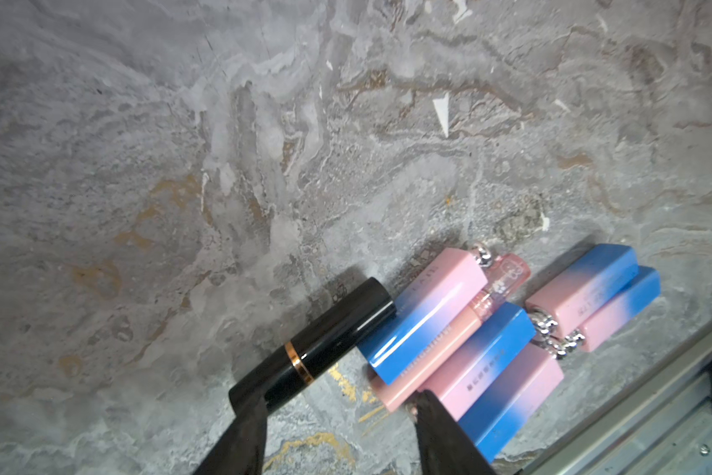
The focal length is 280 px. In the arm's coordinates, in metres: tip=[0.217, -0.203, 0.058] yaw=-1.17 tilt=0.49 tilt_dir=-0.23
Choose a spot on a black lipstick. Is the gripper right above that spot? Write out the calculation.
Black lipstick: pixel (321, 347)
Going straight down, the gripper lands at: (326, 370)
Error right in the image ~ -0.002 m
Error up in the image ~ 0.010 m
Image right, in the arm's axes = (cos(yaw), sin(yaw)) = (cos(-1.17), sin(-1.17)) = (0.390, -0.921)
Image up, in the arm's axes = (-sin(yaw), cos(yaw)) = (0.921, 0.390)
Move = error right * image right + error up * image up = -0.002 * (0.390, -0.921) + 0.010 * (0.921, 0.390) = (0.008, 0.006) m
Target = tip + move = (0.217, -0.203) + (0.008, 0.006) = (0.225, -0.197) m
Distance to move = sqrt(0.008**2 + 0.006**2) = 0.010 m
Lined up (within 0.02 m)? 0.010 < 0.02, so yes
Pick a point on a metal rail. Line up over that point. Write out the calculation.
Metal rail: pixel (626, 413)
Going straight down, the gripper lands at: (326, 370)
Error right in the image ~ 0.246 m
Error up in the image ~ -0.084 m
Image right, in the arm's axes = (cos(yaw), sin(yaw)) = (cos(-1.17), sin(-1.17)) = (0.390, -0.921)
Image up, in the arm's axes = (-sin(yaw), cos(yaw)) = (0.921, 0.390)
Move = error right * image right + error up * image up = 0.246 * (0.390, -0.921) + (-0.084) * (0.921, 0.390) = (0.019, -0.259) m
Target = tip + move = (0.217, -0.203) + (0.019, -0.259) = (0.236, -0.462) m
Distance to move = sqrt(0.019**2 + (-0.259)**2) = 0.260 m
Lined up before moving (within 0.02 m)? 0.260 >= 0.02, so no
